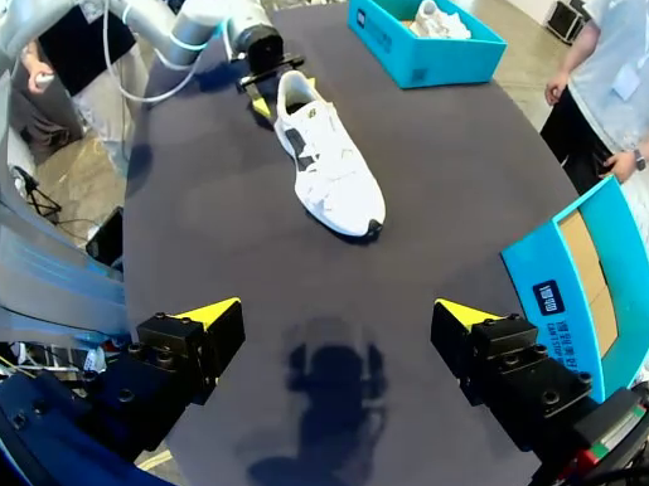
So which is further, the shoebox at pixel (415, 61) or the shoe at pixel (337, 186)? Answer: Farther: the shoebox
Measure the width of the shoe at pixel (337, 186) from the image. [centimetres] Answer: It measures about 9.6 cm.
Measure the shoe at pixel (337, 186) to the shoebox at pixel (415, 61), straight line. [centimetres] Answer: I'd say 35.0 cm.
